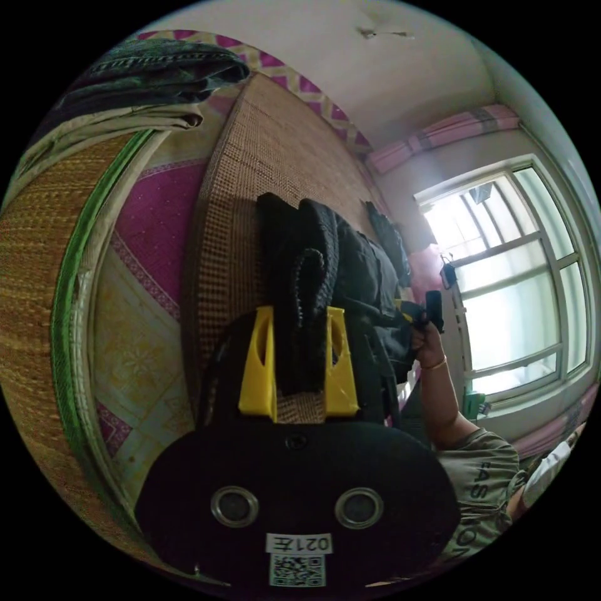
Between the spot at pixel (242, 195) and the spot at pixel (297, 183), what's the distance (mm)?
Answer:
Estimated: 186mm.
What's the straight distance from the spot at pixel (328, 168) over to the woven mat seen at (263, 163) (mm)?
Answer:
Around 418mm.
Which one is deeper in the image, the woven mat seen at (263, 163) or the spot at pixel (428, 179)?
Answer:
My answer is the spot at pixel (428, 179).
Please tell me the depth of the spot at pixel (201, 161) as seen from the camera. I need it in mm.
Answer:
Its depth is about 181mm.
